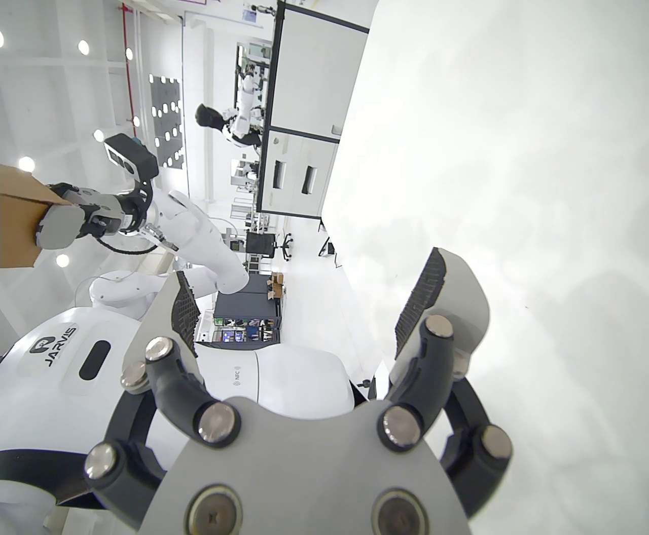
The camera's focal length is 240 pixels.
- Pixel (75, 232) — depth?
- The camera sees pixel (75, 232) at a depth of 28.1 cm.
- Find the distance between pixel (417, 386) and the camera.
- Pixel (417, 386) lies at roughly 6.3 cm from the camera.
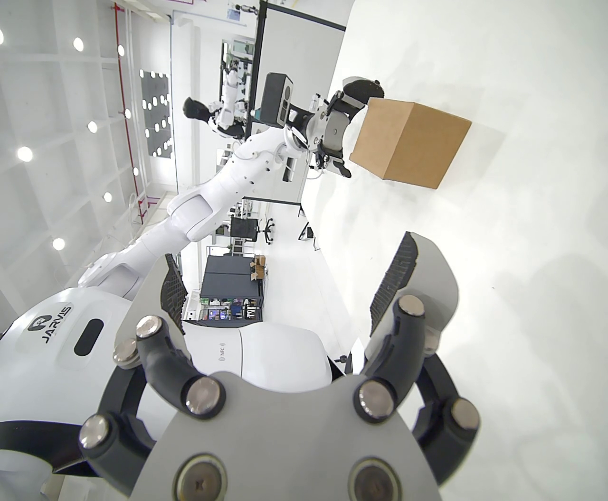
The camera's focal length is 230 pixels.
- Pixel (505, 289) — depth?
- The camera sees pixel (505, 289) at a depth of 19.5 cm.
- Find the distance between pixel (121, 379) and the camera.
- Pixel (121, 379) lies at roughly 6.8 cm from the camera.
